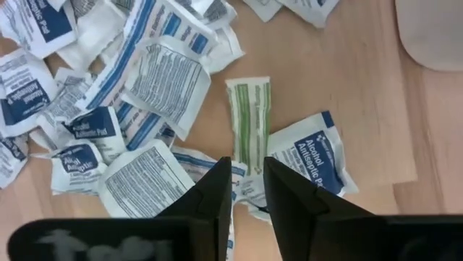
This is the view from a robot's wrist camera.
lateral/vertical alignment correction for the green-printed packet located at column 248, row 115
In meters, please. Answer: Left by 0.001 meters / up by 0.016 meters.
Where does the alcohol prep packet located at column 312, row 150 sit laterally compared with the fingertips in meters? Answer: Right by 0.036 meters.
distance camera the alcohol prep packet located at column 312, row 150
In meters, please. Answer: Approx. 0.134 meters.
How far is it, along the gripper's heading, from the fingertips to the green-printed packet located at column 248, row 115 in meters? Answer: Approx. 0.035 meters.
